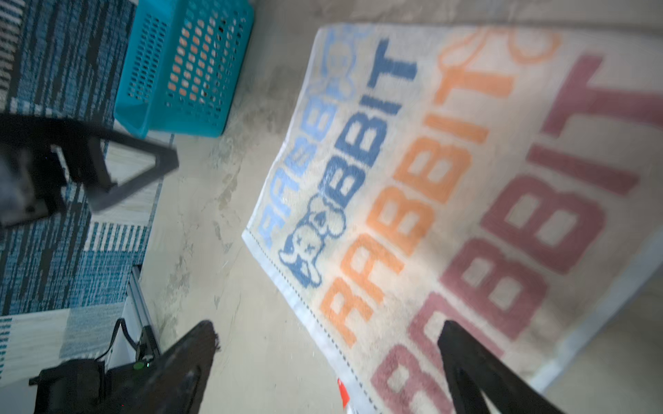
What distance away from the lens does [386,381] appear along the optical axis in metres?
0.164

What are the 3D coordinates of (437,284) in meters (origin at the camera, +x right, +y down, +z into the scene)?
(0.071, 0.049, 0.152)

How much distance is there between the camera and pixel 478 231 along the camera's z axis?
0.463 ft

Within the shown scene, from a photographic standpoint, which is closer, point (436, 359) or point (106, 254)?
point (436, 359)

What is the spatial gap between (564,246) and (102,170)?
301 mm

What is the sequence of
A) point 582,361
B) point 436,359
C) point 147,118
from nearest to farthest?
point 582,361 < point 436,359 < point 147,118

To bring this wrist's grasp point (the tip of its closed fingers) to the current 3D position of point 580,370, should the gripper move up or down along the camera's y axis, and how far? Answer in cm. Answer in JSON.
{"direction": "down", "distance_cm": 2.2}

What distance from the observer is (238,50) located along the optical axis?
35.5 cm

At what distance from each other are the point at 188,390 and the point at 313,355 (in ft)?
0.481

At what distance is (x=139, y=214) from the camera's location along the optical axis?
0.611 metres

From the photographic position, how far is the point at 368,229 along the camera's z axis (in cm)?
18.9

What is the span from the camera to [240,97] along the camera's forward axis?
360mm

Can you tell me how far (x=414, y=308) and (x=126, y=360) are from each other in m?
0.691

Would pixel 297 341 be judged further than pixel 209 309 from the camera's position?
No

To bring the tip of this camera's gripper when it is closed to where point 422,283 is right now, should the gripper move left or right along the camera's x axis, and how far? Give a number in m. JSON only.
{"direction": "right", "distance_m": 0.065}

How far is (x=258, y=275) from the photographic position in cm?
27.3

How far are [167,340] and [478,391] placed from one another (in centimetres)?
50.5

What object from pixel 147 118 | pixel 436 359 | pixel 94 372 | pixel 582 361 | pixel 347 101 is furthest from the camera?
pixel 94 372

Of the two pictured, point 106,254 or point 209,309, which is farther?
point 106,254

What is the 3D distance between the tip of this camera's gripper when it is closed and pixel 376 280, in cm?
9.3

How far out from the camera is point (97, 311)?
0.605m

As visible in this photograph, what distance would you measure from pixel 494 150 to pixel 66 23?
0.732 m

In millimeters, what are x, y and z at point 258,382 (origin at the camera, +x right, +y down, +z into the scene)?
(-74, 179, 249)

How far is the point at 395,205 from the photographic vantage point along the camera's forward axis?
0.177m

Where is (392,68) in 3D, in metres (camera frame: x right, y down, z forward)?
(0.053, -0.106, 0.195)

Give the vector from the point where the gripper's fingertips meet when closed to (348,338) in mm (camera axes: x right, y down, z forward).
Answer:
(18, 51, 93)
